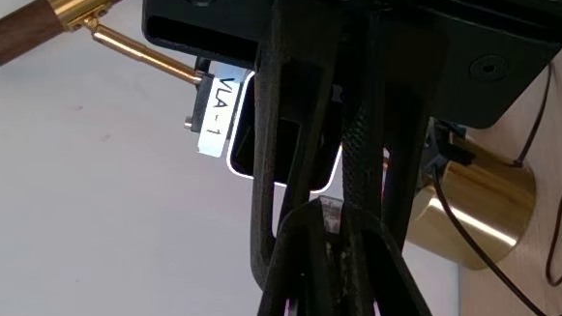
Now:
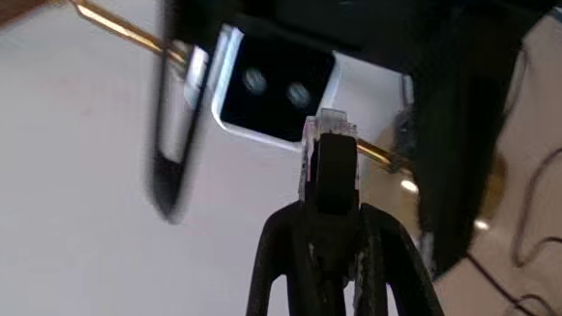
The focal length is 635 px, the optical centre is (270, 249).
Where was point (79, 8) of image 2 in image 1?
[95, 33]
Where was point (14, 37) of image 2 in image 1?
[29, 61]
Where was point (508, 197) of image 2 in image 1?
[539, 212]
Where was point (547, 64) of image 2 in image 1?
out of view
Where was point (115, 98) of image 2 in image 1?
[133, 122]
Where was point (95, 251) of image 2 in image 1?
[114, 279]
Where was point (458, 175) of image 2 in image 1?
moved
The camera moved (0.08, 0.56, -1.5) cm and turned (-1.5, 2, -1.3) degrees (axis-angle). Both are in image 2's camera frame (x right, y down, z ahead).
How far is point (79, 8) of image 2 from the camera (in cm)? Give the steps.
In image 1: (95, 33)
Lens distortion: small
With the camera's turn undone = (95, 33) rotated by (1.5, -2, 1.3) degrees = (74, 8)
Parallax in x = 74 − 79 = -5 px, too small to triangulate
Depth by eye ≈ 57.1 cm
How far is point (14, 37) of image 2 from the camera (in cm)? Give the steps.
In image 1: (29, 61)
Lens distortion: small
With the camera's turn undone = (29, 61) rotated by (1.5, -2, 1.3) degrees = (6, 34)
Parallax in x = 6 − 14 = -8 px, too small to triangulate
Depth by eye ≈ 60.2 cm
